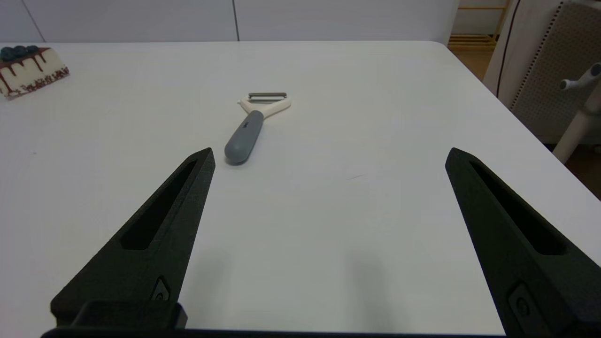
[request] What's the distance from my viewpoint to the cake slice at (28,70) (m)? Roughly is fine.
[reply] 0.43 m.
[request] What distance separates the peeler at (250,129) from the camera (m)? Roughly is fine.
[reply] 0.31 m.
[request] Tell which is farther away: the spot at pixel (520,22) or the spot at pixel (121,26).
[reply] The spot at pixel (520,22).
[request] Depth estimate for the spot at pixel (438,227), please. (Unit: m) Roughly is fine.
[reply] 0.23 m.
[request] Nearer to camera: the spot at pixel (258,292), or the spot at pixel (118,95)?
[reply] The spot at pixel (258,292).
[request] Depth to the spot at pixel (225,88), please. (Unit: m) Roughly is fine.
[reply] 0.43 m.
